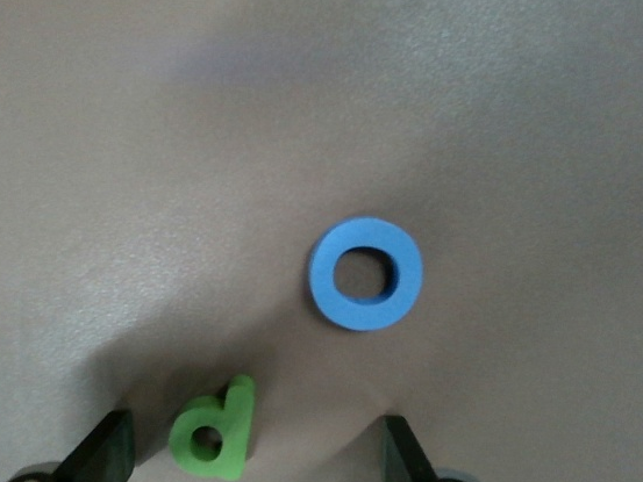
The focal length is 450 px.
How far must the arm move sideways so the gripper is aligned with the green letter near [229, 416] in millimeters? Looks like 6 mm to the left.
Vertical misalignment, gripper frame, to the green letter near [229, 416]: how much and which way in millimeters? Moving 21 mm up aligns it.
